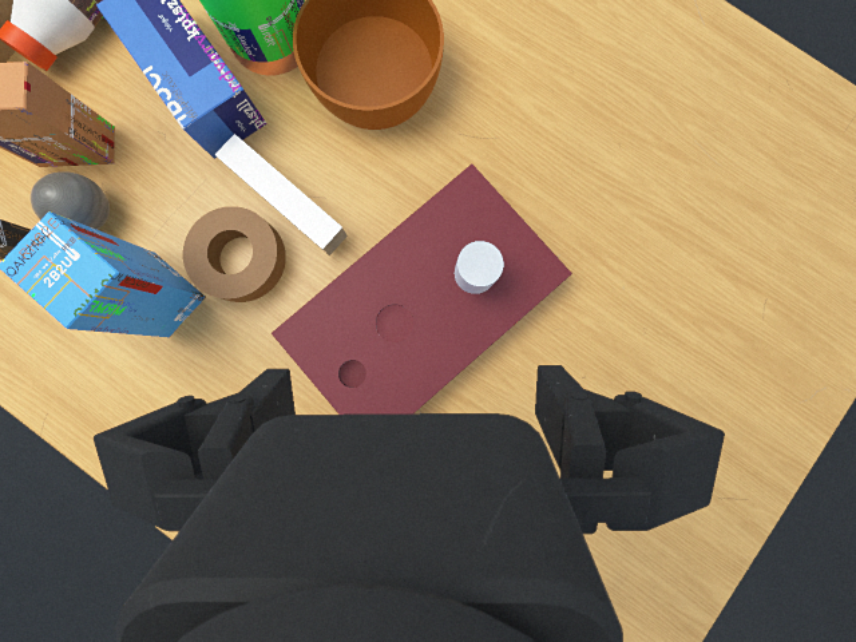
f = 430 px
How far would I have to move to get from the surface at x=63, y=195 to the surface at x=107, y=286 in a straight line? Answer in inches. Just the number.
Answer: 4
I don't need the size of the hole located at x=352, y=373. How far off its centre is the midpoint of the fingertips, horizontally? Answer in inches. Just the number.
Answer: 2
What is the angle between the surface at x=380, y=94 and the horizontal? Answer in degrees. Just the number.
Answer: 0
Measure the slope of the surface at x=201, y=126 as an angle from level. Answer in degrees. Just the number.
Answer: 89
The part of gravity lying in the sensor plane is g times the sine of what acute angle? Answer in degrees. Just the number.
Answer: 5
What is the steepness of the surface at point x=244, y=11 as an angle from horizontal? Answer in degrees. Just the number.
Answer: 90
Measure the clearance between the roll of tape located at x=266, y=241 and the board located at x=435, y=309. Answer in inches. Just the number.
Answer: 1
